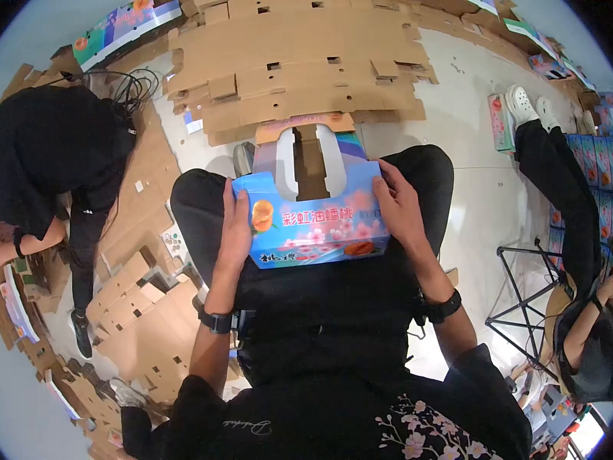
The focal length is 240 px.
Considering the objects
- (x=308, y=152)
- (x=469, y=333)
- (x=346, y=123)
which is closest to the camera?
(x=469, y=333)

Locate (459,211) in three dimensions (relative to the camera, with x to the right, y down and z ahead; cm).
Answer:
(58.6, -7.9, 76.2)

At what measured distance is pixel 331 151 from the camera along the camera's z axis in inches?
19.27

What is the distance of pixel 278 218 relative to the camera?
38.6 centimetres

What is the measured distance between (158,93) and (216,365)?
870 mm

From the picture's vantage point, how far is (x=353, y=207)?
1.248ft

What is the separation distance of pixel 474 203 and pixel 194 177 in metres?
0.957

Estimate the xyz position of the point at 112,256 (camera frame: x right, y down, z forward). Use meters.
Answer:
(-0.781, 0.096, 0.707)

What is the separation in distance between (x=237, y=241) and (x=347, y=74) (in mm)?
557

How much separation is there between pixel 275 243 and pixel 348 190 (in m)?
0.148

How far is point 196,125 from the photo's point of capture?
64.7 cm

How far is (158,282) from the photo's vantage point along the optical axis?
719 millimetres

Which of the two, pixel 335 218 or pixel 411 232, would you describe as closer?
pixel 411 232

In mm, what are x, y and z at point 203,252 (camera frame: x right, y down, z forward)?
(-222, 47, 473)

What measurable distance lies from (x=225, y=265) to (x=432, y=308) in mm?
348

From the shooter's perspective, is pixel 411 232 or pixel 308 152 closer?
pixel 411 232

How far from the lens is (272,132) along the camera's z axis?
554mm

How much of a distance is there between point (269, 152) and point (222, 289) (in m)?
0.333

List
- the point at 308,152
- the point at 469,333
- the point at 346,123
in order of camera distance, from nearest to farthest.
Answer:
the point at 469,333 → the point at 346,123 → the point at 308,152

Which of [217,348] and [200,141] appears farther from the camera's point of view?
[200,141]

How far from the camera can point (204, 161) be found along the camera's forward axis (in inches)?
26.83

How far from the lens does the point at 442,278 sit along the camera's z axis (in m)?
0.321

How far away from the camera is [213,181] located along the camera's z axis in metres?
0.479
